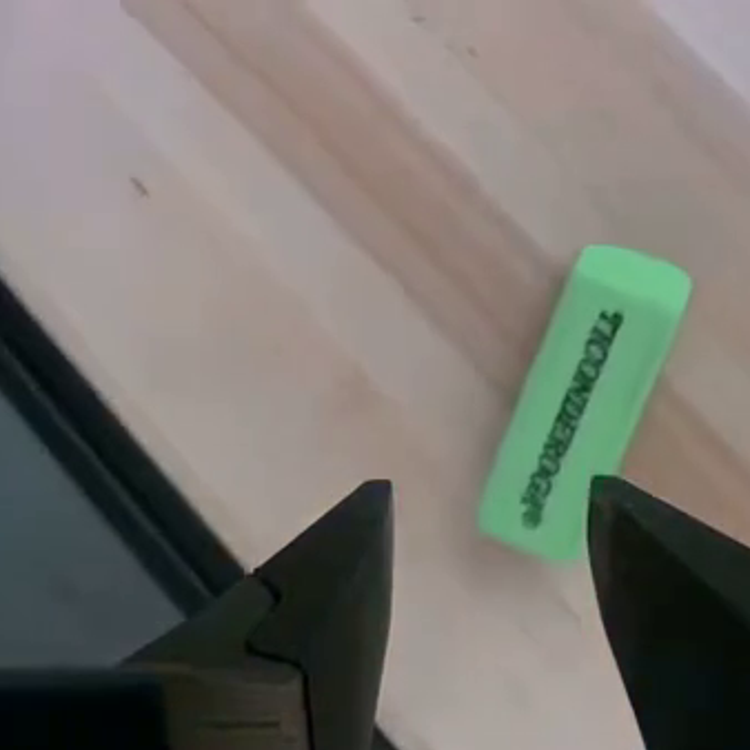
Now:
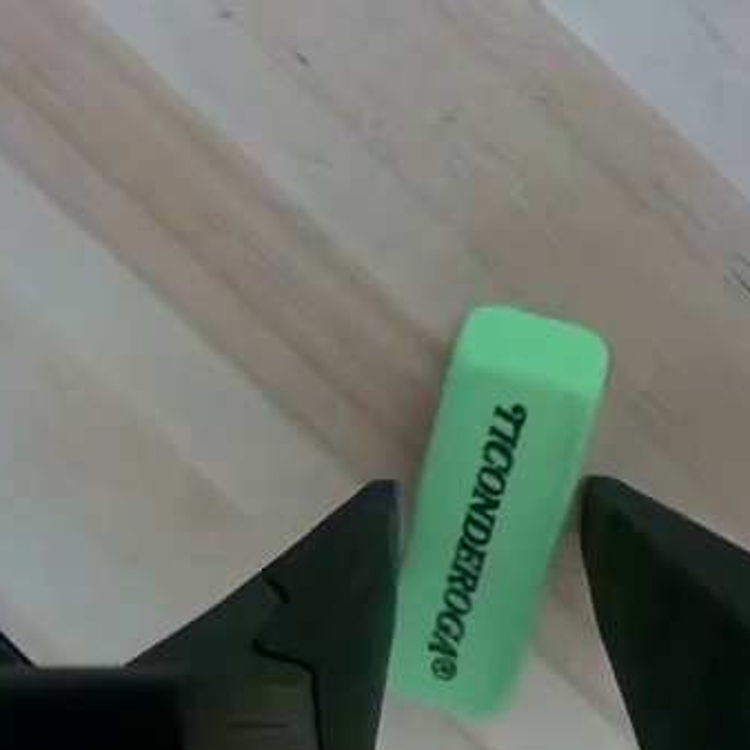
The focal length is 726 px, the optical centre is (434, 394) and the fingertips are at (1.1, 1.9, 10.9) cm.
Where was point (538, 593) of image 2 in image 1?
[618, 461]
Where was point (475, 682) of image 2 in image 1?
[556, 532]
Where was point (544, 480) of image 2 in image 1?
[631, 372]
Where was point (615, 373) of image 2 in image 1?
[696, 298]
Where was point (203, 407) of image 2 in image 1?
[364, 311]
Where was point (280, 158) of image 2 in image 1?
[449, 128]
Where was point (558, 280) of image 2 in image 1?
[657, 228]
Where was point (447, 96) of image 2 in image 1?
[584, 84]
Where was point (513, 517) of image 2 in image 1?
[603, 399]
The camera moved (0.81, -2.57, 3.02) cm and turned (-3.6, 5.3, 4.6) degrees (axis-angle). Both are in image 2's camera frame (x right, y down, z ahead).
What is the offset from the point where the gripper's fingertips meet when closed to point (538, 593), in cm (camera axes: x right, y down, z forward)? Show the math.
Match in image 1: (618, 461)
Lens distortion: small
Corrected for the turn = (618, 461) rotated by (3.6, -5.3, -4.6) degrees = (550, 402)
Parallax in y = 402 - 593 = -191 px
Pixels from centre = 402 - 394 = 8 px
Depth = (focal length * move down - pixels from centre * move ahead) / parallax = (726 * (-2.57) - 8 * 3.02) / (-191) = (-1865.82 - 24.16) / (-191) = -1889.98 / (-191) = 9.9 cm
Right of the camera = (x - centre x) * depth / focal length = (538 - 434) * 9.9 / 726 = 1.4 cm
Down from the camera = (y - centre y) * depth / focal length = (593 - 394) * 9.9 / 726 = 2.7 cm
Offset = (right, down, depth) - fingertips = (1.4, 2.7, 9.9) - (1.1, 1.9, 10.9) = (0.3, 0.8, -1.0) cm
Is that point where the fingertips would close? yes
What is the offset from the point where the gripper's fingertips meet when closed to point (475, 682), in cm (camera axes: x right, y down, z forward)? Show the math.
Match in image 1: (556, 532)
Lens distortion: small
Corrected for the turn = (556, 532) rotated by (3.6, -5.3, -4.6) degrees = (496, 477)
Parallax in y = 477 - 682 = -205 px
Pixels from centre = 477 - 394 = 83 px
Depth = (focal length * move down - pixels from centre * move ahead) / parallax = (726 * (-2.57) - 83 * 3.02) / (-205) = (-1865.82 - 250.66) / (-205) = -2116.48 / (-205) = 10.3 cm
Right of the camera = (x - centre x) * depth / focal length = (475 - 434) * 10.3 / 726 = 0.6 cm
Down from the camera = (y - centre y) * depth / focal length = (682 - 394) * 10.3 / 726 = 4.1 cm
Offset = (right, down, depth) - fingertips = (0.6, 4.1, 10.3) - (1.1, 1.9, 10.9) = (-0.5, 2.2, -0.6) cm
Is that point where the fingertips would close? no
